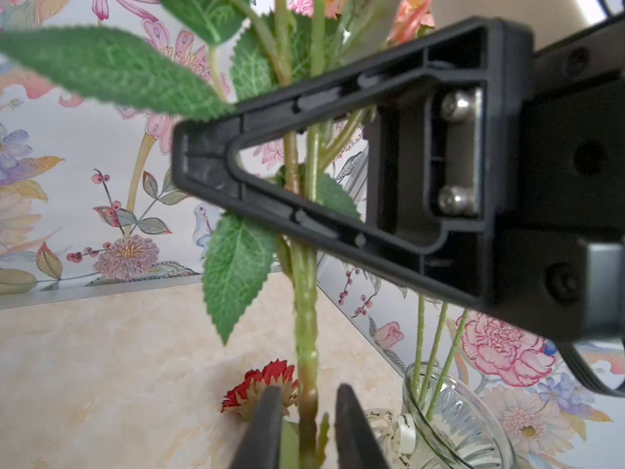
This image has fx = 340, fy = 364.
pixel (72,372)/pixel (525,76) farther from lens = pixel (72,372)
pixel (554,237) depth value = 6.7 centimeters
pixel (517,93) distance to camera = 7.7 centimeters
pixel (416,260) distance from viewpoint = 7.9 centimeters
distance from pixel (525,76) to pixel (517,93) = 0.5 centimeters
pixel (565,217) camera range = 7.1 centimeters
